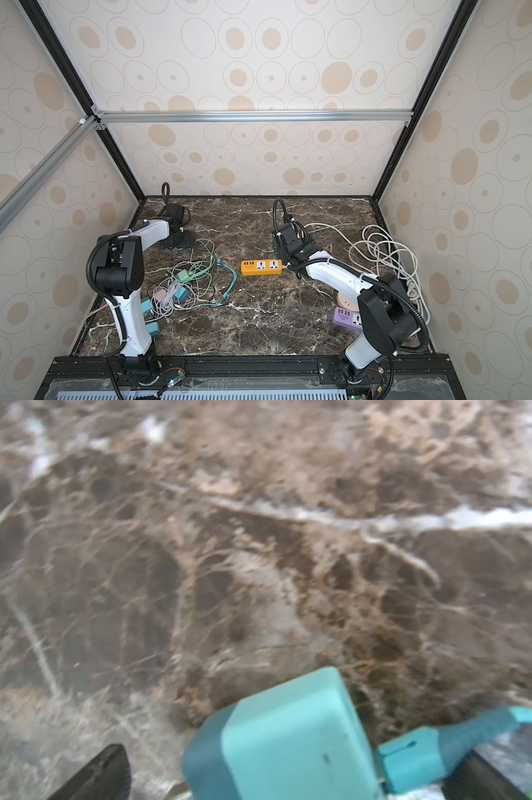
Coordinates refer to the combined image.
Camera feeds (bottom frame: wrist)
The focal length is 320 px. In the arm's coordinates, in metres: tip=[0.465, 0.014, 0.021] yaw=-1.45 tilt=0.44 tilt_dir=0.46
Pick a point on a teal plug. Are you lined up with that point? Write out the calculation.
Teal plug: pixel (292, 771)
Spot straight below the gripper: (283, 767)
Gap right in the image ≈ 0.004 m
Gap up in the image ≈ 0.009 m
Image right, in the arm's axes = (cos(yaw), sin(yaw)) = (cos(-1.45), sin(-1.45)) = (0.121, -0.993)
Image up, in the arm's axes = (-sin(yaw), cos(yaw)) = (0.993, 0.121)
Move = gap right × image right + gap up × image up = 0.004 × (0.121, -0.993) + 0.009 × (0.993, 0.121) = (0.009, -0.003) m
Goal = tip + move = (0.465, 0.014) + (0.009, -0.003) = (0.474, 0.011) m
Distance to move = √(0.009² + (-0.003)²) = 0.009 m
Lined up (within 0.02 m)? 0.009 < 0.02, so yes
